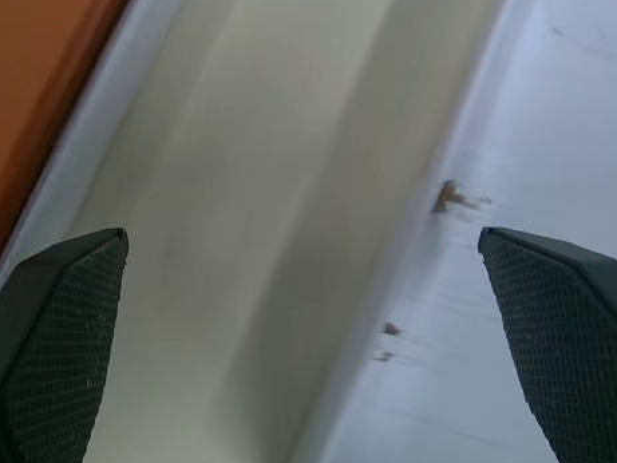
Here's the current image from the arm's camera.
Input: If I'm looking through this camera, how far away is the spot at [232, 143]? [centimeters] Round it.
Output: 13
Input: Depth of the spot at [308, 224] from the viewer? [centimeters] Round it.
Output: 13
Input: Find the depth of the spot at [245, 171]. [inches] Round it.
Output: 5
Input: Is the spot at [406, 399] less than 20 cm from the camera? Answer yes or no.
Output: yes
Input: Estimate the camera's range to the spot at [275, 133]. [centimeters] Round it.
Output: 13
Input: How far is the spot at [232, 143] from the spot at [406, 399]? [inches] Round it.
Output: 3
